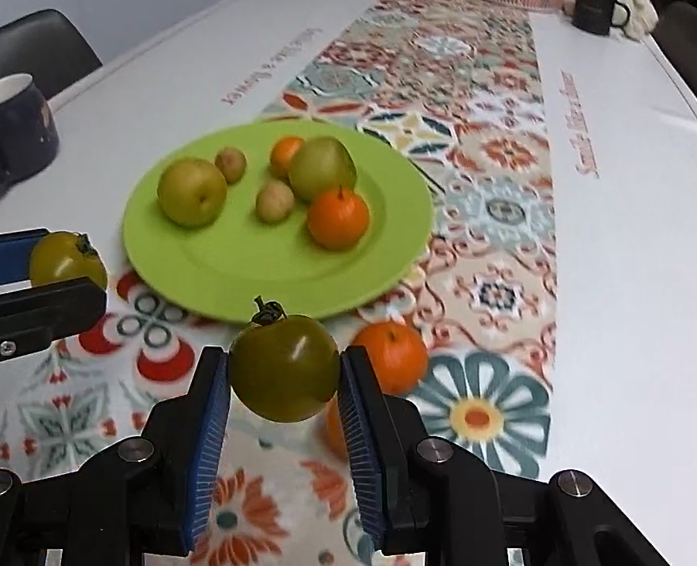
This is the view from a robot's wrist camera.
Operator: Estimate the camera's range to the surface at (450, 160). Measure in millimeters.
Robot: 407 millimeters
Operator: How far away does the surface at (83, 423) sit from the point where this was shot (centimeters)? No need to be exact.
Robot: 23 centimeters
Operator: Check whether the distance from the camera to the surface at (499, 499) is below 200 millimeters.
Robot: yep
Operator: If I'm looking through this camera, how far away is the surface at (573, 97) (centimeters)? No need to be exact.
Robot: 52 centimeters
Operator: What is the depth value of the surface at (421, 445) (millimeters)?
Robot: 83 millimeters
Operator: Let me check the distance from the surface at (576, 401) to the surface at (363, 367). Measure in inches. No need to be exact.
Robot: 8 inches
